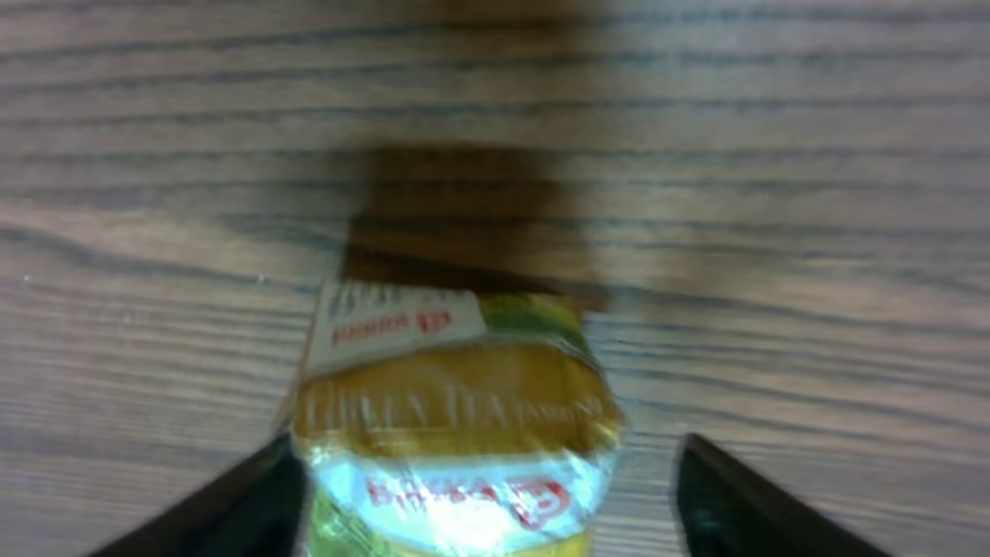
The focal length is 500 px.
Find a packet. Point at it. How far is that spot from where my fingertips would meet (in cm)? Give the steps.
Where the fingertips would meet: at (489, 460), depth ~ 9.5 cm
Packet: at (458, 420), depth ~ 7.7 cm
Forward = object depth - fingertip depth = 7.7 - 9.5 = -1.8 cm
Right of the fingertips ~ -0.5 cm
Down from the fingertips ~ -1.3 cm
Total distance = sqrt(forward**2 + right**2 + down**2) = sqrt((-1.8)**2 + (-0.5)**2 + (-1.3)**2) = 2.3 cm
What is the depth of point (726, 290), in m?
0.108
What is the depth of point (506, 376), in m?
0.082
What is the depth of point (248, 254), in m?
0.111
